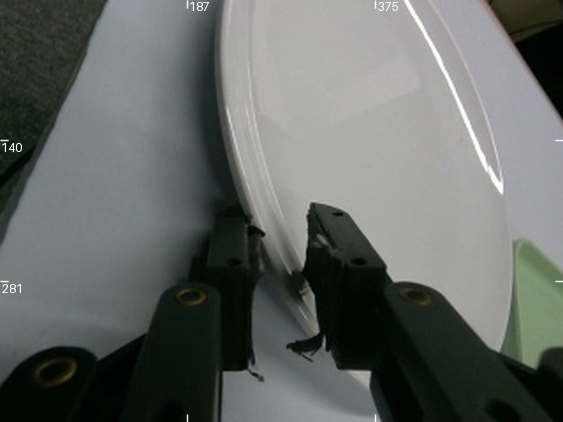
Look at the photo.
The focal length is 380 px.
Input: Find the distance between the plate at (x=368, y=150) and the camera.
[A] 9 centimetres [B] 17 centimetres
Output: [B]
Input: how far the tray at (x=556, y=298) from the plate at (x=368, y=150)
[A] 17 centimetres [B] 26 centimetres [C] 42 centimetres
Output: [B]
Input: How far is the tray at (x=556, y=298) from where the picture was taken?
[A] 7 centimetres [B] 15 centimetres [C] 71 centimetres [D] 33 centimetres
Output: [D]
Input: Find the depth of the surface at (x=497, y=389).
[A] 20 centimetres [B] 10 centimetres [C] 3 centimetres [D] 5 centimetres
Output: [D]
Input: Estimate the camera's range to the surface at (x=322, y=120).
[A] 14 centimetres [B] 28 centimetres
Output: [A]
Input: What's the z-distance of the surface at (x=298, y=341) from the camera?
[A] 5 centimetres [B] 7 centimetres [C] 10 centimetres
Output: [C]
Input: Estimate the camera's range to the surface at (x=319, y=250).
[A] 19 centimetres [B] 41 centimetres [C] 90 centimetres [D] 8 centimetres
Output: [D]
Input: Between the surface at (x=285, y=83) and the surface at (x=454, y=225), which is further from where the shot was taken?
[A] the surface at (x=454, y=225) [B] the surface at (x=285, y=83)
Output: [A]
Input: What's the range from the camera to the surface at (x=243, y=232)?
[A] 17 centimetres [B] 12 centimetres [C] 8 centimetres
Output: [C]
